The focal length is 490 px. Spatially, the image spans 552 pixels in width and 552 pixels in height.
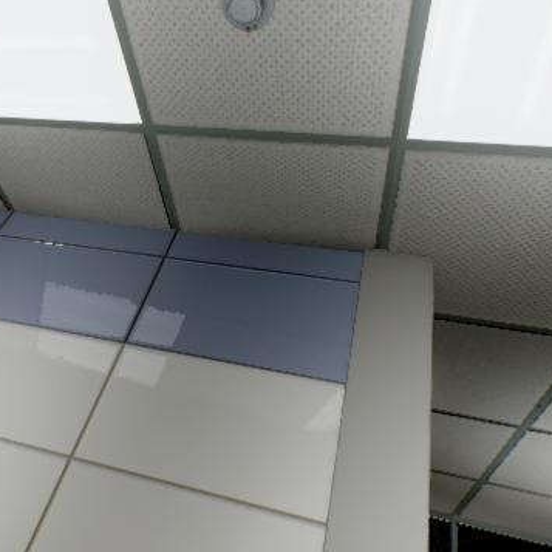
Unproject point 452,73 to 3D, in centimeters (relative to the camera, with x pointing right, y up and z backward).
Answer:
(55, 65, -163)

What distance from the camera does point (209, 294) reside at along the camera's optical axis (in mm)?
2220

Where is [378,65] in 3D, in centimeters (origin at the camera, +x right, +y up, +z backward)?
(33, 69, -165)

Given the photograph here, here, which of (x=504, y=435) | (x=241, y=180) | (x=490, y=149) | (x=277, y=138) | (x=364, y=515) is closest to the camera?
(x=364, y=515)

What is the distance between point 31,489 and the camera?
5.54ft

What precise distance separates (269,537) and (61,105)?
6.05 ft

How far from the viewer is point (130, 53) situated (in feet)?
5.86

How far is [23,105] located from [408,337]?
1.90 meters

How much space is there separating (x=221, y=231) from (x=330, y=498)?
1.30 m

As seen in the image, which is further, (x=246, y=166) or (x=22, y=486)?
(x=246, y=166)

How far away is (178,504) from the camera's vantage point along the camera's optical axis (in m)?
1.65

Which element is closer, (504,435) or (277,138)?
(277,138)

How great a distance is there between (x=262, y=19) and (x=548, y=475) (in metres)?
3.60

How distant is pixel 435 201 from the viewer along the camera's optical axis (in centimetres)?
204

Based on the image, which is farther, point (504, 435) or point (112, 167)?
point (504, 435)

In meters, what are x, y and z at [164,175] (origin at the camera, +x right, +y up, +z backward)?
(-0.52, 0.46, -2.23)

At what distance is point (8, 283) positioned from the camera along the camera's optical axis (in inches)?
91.0

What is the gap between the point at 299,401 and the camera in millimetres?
1881

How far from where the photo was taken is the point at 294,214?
88.1 inches

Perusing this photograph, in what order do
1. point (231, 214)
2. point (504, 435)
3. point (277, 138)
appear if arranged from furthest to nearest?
1. point (504, 435)
2. point (231, 214)
3. point (277, 138)

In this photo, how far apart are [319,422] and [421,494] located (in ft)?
1.28

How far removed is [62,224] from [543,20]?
88.2 inches

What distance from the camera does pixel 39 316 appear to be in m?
2.18
